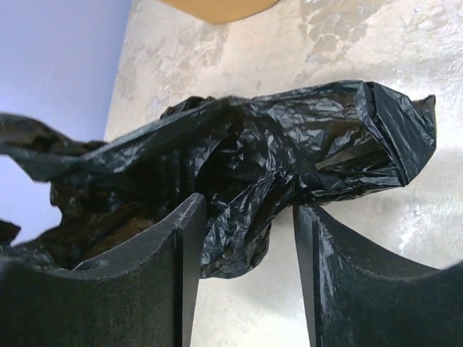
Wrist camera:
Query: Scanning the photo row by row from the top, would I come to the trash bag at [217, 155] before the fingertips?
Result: yes
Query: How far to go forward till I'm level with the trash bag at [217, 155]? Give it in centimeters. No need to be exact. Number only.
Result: 5
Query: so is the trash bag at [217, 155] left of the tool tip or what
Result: yes
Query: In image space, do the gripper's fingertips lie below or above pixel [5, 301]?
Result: above
